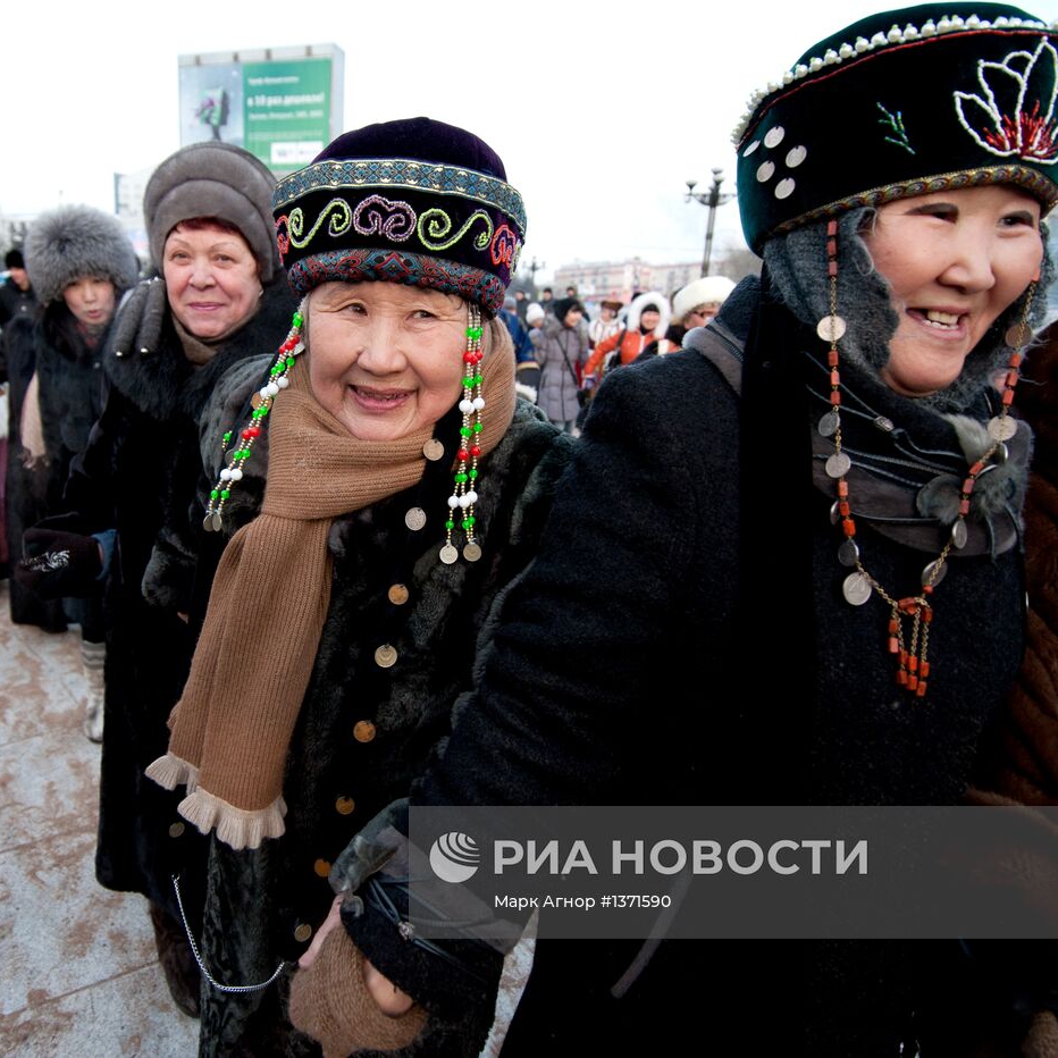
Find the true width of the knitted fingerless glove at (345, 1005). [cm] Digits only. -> 9.7
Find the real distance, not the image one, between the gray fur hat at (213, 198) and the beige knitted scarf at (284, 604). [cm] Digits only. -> 71.5
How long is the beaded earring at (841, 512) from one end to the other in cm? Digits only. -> 34.0
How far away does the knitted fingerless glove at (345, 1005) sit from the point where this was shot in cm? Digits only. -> 70.1
